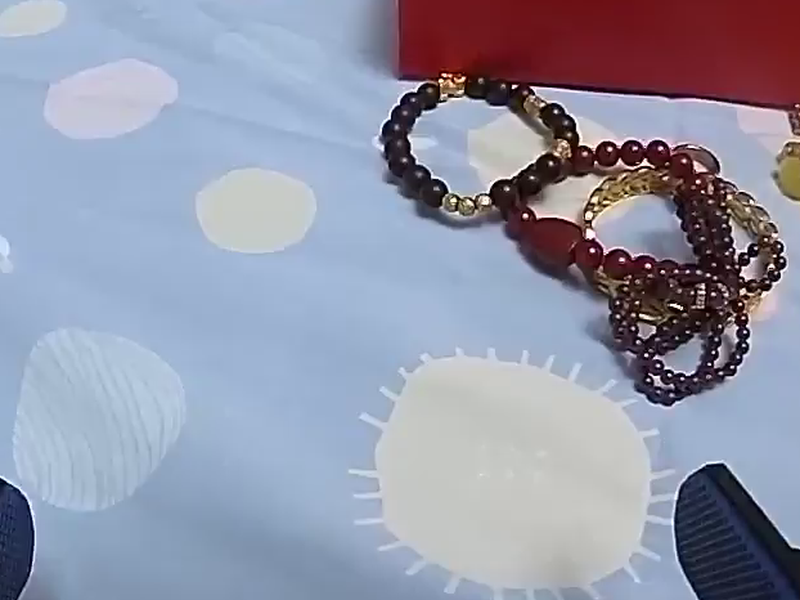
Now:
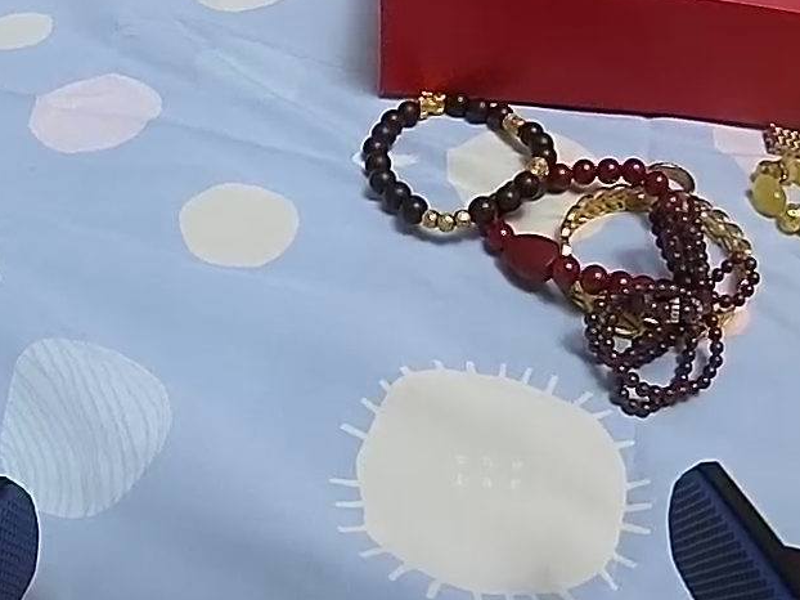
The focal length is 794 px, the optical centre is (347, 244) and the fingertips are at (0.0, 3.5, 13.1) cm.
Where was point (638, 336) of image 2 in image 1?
[663, 322]
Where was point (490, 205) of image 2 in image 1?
[512, 188]
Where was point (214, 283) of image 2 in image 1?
[230, 270]
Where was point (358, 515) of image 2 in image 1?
[376, 507]
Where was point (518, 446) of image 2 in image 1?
[541, 435]
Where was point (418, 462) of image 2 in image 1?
[439, 453]
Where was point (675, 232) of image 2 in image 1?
[701, 215]
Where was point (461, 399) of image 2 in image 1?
[482, 387]
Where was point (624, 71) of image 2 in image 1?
[647, 50]
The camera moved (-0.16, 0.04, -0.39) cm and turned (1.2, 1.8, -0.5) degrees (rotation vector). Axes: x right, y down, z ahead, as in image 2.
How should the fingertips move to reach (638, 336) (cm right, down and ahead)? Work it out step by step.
Same point in image 1: (663, 322)
Lens distortion: too large to triangulate
Estimated depth ≈ 19.2 cm
Right of the camera ≈ 7.4 cm
Down from the camera ≈ 2.3 cm
Offset = (right, down, depth) − fingertips = (7.4, 2.3, 19.2) − (0.0, 3.5, 13.1) = (7.4, -1.2, 6.1) cm
Would the fingertips close on that exact spot? no
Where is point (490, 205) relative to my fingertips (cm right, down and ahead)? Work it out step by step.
Same point in image 1: (512, 188)
Lens distortion: small
Without the rotation = (512, 188) rotated by (-1.2, -1.8, 0.5) degrees = (486, 206)
Shift in x = 486 − 490 = -4 px, too small to triangulate
Estimated depth ≈ 21.6 cm
Right of the camera = (x − centre x) × depth / focal length = (490 − 347) × 21.6 / 794 = 3.9 cm
Down from the camera = (y − centre y) × depth / focal length = (205 − 244) × 21.6 / 794 = -1.1 cm
Offset = (right, down, depth) − fingertips = (3.9, -1.1, 21.6) − (0.0, 3.5, 13.1) = (3.9, -4.6, 8.5) cm
Would the fingertips close on that exact spot? no
